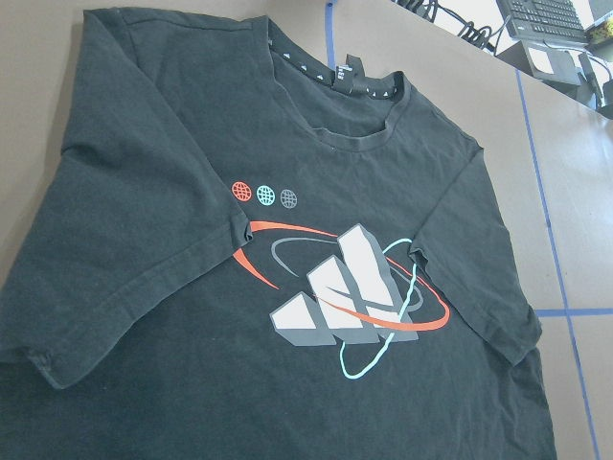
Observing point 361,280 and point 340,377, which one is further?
point 361,280

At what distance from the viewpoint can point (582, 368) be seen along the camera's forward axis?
24.47 inches

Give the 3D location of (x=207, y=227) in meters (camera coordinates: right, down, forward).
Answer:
(-0.077, -0.004, 0.342)

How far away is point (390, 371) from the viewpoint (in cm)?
41.5

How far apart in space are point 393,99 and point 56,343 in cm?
42.7

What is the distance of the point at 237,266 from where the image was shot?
354 millimetres

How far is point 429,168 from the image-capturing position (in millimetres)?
527

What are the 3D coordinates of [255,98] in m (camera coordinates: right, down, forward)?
(-0.047, -0.121, 0.402)

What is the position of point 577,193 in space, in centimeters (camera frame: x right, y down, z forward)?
(46.2, -6.8, 76.0)

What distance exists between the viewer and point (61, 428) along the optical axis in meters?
0.259

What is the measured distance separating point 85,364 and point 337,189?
269mm

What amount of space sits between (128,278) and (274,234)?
13.0 centimetres

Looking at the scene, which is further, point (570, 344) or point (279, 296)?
point (570, 344)

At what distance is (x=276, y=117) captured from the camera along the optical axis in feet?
1.347

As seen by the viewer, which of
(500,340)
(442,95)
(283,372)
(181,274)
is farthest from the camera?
(442,95)

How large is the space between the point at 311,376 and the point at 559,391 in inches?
15.43

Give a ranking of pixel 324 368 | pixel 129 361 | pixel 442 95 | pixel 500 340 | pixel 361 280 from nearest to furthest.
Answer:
pixel 129 361, pixel 324 368, pixel 361 280, pixel 500 340, pixel 442 95

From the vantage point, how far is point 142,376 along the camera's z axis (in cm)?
29.1

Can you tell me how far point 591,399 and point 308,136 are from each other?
0.541 meters

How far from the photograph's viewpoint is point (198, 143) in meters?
0.359

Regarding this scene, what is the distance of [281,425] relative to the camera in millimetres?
339

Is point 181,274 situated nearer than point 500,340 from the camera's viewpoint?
Yes

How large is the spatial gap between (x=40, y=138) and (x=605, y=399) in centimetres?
75.8
